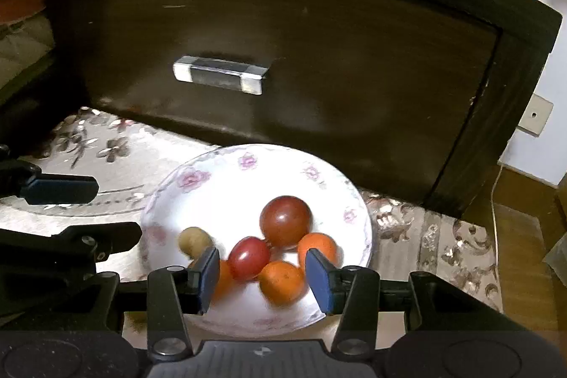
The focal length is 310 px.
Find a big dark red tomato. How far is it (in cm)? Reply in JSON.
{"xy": [286, 221], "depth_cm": 22.5}
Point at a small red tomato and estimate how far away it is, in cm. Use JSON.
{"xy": [248, 258], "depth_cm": 21.4}
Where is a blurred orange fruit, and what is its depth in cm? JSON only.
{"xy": [282, 282], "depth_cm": 20.0}
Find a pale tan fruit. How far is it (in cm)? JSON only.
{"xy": [194, 240], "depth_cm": 22.3}
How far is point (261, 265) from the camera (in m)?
0.21
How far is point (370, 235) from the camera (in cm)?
22.1
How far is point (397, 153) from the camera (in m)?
0.27
